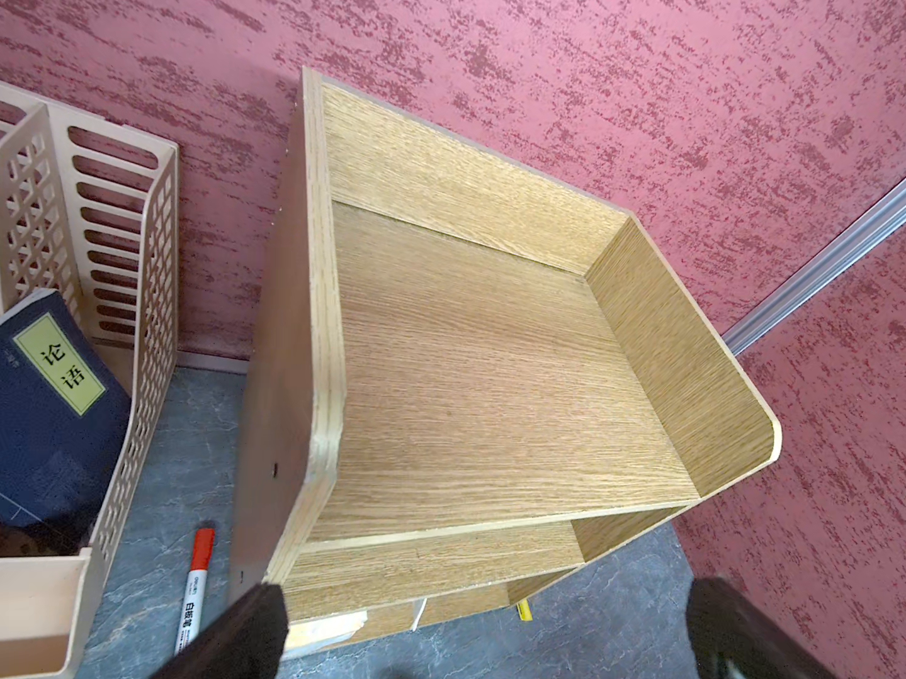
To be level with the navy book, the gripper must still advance 0.209 m.
